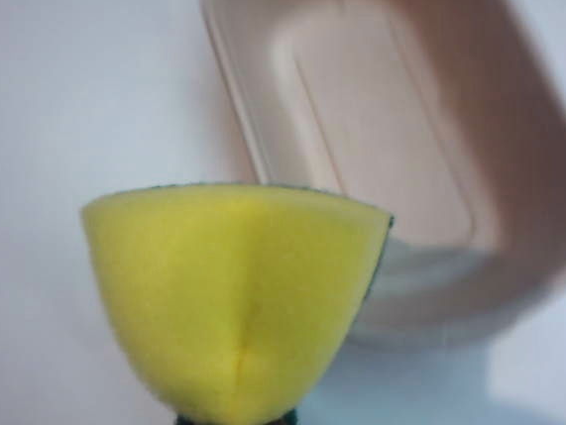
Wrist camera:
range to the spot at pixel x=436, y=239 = 190 mm
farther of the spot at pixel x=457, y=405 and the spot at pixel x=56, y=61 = the spot at pixel x=56, y=61
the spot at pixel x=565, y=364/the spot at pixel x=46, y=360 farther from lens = the spot at pixel x=46, y=360
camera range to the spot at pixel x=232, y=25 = 241 mm
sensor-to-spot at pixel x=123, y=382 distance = 216 mm
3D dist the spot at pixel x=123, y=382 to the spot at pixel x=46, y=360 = 47 mm
